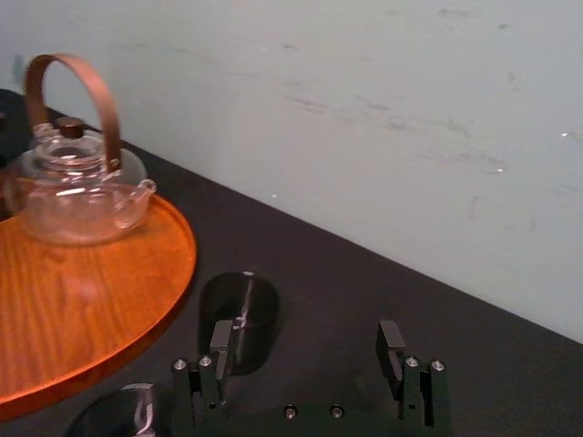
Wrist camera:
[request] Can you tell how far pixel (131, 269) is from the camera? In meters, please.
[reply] Estimated at 0.372 m.
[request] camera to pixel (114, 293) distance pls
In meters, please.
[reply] Approximately 0.340 m.
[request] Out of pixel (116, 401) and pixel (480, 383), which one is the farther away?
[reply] Pixel (480, 383) is further away.
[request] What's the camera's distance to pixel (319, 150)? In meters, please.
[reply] It's 0.476 m away.
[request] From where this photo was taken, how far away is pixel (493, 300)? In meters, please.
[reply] Roughly 0.435 m from the viewpoint.
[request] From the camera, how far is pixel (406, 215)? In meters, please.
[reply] 0.449 m or so.
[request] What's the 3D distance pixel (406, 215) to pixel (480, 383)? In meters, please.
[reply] Roughly 0.202 m in a straight line.
